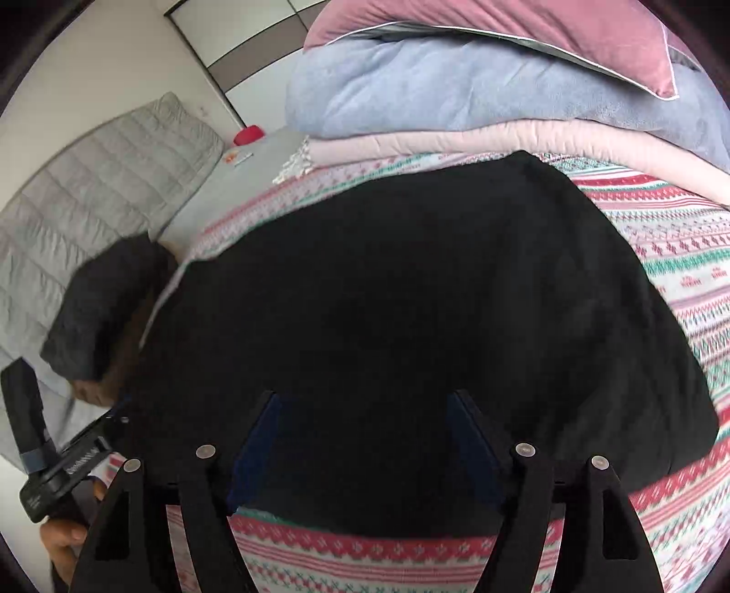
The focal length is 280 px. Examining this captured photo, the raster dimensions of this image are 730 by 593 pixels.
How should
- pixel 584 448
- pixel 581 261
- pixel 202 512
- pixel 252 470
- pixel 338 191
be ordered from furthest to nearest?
pixel 338 191 → pixel 581 261 → pixel 584 448 → pixel 252 470 → pixel 202 512

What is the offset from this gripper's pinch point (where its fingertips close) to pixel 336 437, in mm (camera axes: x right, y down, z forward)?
(-23, 51, 65)

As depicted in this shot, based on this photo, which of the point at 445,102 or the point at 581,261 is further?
the point at 445,102

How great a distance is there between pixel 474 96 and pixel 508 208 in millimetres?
201

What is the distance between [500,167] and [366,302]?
0.240 metres

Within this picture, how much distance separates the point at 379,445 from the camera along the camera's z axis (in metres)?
0.180

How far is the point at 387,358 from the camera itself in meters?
0.213

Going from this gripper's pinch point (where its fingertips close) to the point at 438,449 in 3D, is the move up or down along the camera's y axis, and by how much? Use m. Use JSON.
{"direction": "down", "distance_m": 0.048}

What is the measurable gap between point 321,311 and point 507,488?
0.744 feet

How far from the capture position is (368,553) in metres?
0.149

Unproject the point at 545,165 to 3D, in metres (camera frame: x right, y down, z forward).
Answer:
(0.212, -0.181, 0.246)

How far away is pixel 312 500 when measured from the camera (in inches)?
6.89

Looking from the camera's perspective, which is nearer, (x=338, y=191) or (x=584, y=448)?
(x=584, y=448)

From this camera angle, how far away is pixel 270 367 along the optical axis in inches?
9.86

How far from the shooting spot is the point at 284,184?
1.855 ft

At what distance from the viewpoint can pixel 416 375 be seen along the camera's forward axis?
0.197 meters

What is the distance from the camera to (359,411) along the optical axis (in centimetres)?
19.9

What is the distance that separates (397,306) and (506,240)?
0.116 m

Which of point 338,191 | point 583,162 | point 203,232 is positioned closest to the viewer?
point 583,162

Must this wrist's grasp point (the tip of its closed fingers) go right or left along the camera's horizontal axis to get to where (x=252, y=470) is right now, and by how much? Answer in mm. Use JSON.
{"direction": "left", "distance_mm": 37}

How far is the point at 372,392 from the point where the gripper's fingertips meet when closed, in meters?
0.076

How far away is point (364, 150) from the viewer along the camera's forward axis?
17.23 inches

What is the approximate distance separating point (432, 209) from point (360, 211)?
93 mm

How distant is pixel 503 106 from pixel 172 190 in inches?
46.94

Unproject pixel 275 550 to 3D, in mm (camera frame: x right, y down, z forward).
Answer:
(-76, 194, 166)

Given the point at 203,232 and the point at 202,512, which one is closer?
the point at 202,512

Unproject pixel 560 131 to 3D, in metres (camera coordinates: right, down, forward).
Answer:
(0.266, -0.255, 0.249)
